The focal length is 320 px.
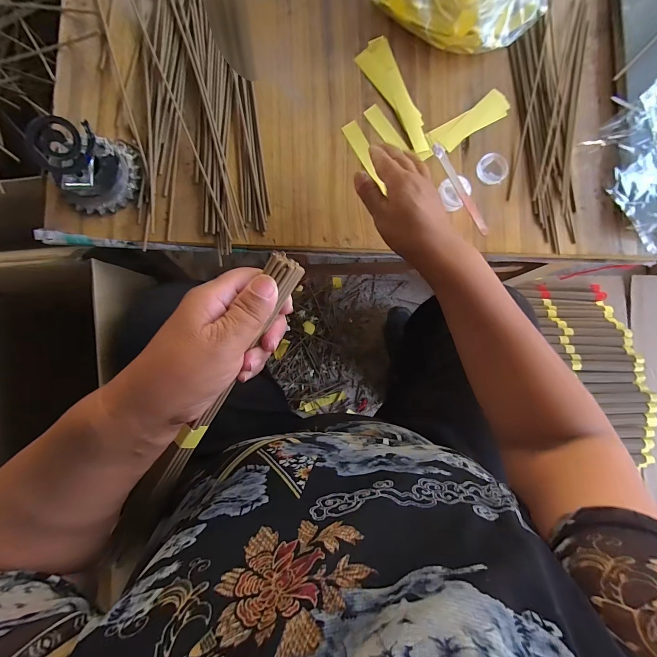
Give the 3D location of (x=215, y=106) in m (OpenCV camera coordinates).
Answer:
(-0.133, -0.262, 0.371)

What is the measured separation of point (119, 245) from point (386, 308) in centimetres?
60.9

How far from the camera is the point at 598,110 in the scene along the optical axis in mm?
421

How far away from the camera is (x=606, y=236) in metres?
0.411

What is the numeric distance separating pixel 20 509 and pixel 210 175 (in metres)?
0.337

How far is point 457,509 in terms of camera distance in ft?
0.636

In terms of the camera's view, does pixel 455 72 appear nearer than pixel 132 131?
No

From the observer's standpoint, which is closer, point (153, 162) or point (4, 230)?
point (153, 162)

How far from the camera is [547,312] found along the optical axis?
76.2cm

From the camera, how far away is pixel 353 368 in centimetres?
80.3

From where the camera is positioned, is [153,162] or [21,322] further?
[21,322]

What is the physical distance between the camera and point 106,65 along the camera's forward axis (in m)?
0.370

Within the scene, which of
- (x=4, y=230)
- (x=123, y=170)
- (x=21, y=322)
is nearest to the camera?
(x=123, y=170)

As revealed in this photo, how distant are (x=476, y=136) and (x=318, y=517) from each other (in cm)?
46.8

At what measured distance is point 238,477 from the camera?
219 millimetres

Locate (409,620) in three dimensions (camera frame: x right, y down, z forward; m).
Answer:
(0.031, 0.113, 0.122)

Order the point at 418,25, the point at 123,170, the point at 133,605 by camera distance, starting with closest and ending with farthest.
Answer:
the point at 133,605 → the point at 123,170 → the point at 418,25

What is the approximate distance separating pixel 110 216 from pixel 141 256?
0.170 m

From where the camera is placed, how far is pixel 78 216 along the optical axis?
0.354 metres

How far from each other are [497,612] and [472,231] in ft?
1.232

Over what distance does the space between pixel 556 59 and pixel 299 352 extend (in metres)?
0.668

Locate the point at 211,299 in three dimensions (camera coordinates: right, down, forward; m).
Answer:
(-0.067, -0.016, 0.181)

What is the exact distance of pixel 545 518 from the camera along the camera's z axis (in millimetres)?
228
